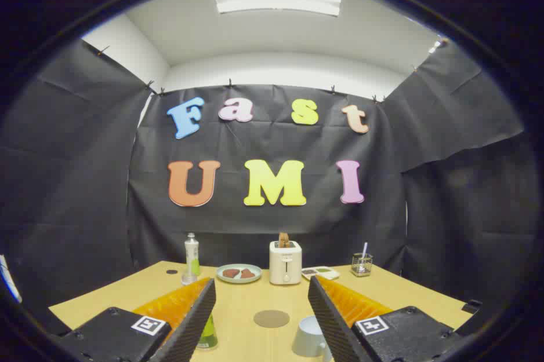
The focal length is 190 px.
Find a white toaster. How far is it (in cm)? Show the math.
Location: (285, 262)
Endpoints: (269, 262), (301, 262)
Size in pixels = 301 − 269 = 32 px
True size ≈ 12.3 cm
Depth = focal length × true size ÷ size in pixels = 190 × 12.3 ÷ 32 = 73.0 cm
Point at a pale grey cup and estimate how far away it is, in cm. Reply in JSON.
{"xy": [308, 336], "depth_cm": 25.4}
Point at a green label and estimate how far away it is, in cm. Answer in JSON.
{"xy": [196, 266], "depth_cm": 76.1}
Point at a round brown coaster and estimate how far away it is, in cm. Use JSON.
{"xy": [272, 318], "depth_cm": 41.2}
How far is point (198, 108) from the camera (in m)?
1.101
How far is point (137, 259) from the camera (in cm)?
93.4
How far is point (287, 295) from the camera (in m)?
0.575
